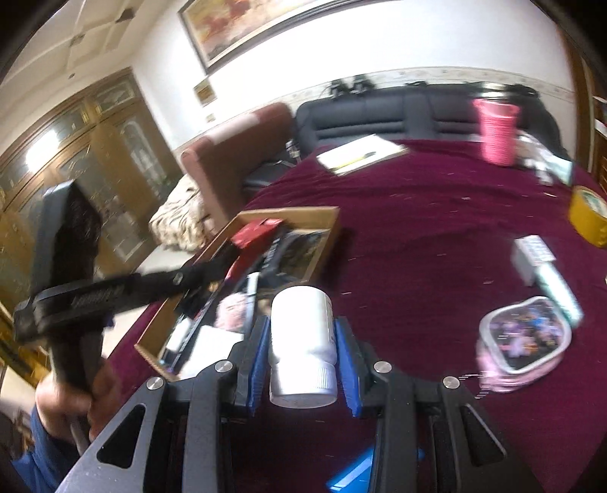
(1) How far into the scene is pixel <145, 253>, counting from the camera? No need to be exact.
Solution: In camera coordinates, pixel <145, 253> has a depth of 262 cm.
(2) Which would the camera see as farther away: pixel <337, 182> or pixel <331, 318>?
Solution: For pixel <337, 182> versus pixel <331, 318>, the deeper object is pixel <337, 182>.
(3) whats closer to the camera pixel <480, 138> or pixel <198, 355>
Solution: Between pixel <480, 138> and pixel <198, 355>, the lens is nearest to pixel <198, 355>.
